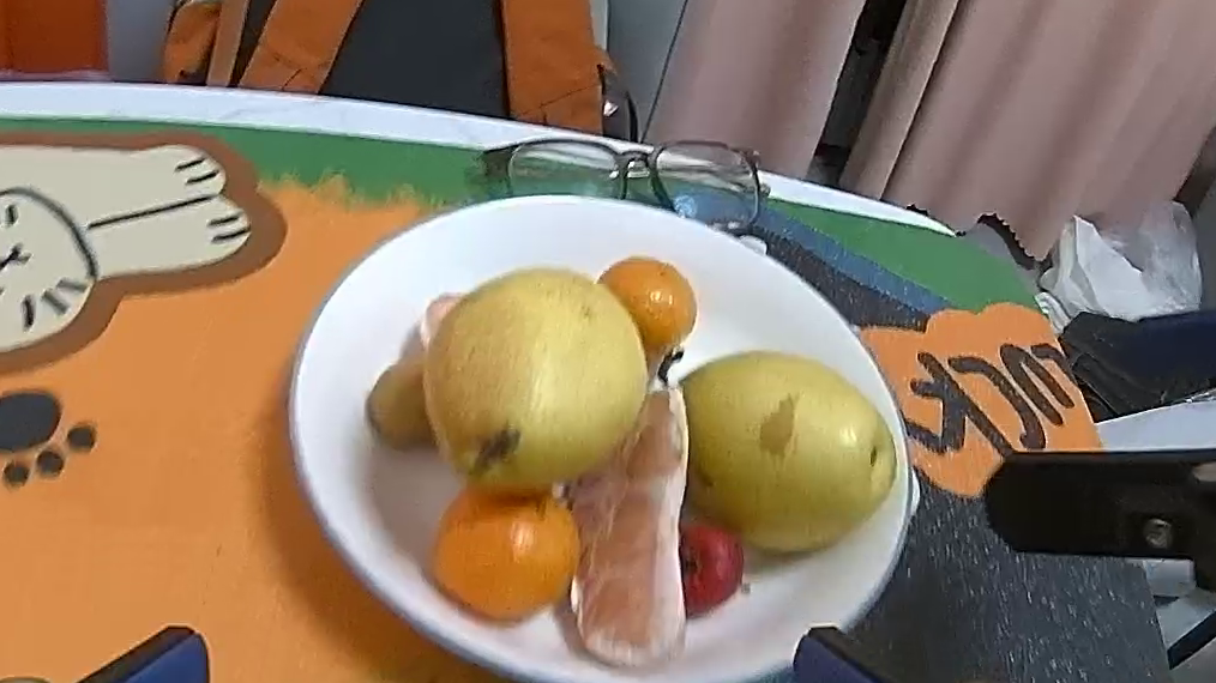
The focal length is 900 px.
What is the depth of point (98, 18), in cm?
85.0
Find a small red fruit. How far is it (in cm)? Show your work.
Position in the image: (709, 551)
Opposite edges: (711, 527), (711, 609)
Size in pixels = 609 - 527 = 82 px
Actual size: about 2.5 cm
Distance from the camera = focal length * actual size / size in pixels = 900 * 2.5 / 82 = 27.4 cm
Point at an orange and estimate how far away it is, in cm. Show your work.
Position in the image: (503, 551)
Opposite edges: (434, 549), (577, 562)
Size in pixels = sqrt((577 - 434)^2 + (562 - 549)^2) = 144 px
Actual size: about 4.1 cm
Distance from the camera = focal length * actual size / size in pixels = 900 * 4.1 / 144 = 25.6 cm
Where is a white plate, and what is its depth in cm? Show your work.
Position in the image: (377, 496)
Opposite edges: (309, 332), (894, 565)
Size in pixels = sqrt((894 - 309)^2 + (565 - 332)^2) = 630 px
Actual size: about 20.1 cm
Distance from the camera = focal length * actual size / size in pixels = 900 * 20.1 / 630 = 28.7 cm
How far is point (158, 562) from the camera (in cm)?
27.2
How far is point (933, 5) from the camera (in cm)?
129.3
